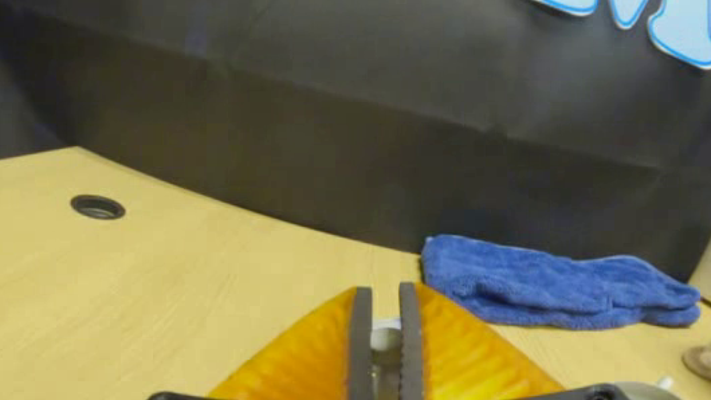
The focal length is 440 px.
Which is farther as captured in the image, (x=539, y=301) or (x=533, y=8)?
(x=533, y=8)

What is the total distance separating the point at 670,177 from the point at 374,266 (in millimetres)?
464

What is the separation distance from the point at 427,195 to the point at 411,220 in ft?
0.14

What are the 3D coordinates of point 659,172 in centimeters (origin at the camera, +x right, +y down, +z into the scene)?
(44.7, -1.9, 52.4)

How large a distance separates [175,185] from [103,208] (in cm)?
15.6

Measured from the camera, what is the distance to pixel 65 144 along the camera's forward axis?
0.51m

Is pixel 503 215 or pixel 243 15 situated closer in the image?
pixel 243 15

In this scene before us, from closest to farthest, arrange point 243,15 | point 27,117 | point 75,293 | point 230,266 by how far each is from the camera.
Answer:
point 75,293, point 230,266, point 243,15, point 27,117

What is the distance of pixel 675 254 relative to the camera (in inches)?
22.53

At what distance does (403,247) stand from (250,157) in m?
0.23

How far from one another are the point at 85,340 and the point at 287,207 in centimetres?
35.3

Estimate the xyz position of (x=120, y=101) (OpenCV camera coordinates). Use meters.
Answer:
(-0.309, -0.128, 0.485)

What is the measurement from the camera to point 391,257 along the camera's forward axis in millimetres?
523

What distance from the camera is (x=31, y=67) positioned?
1.501ft

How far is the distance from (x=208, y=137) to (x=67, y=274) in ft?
0.97

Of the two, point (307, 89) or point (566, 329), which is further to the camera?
point (307, 89)

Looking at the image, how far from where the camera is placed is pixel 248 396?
0.283 ft

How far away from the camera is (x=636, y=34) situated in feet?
1.50

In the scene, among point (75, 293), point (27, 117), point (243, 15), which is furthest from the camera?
point (27, 117)

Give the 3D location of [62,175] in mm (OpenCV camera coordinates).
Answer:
(-333, -10, 409)

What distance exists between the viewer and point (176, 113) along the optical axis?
492 millimetres

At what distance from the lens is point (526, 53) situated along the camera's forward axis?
0.47 m

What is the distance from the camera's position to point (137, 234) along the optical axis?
1.187 feet
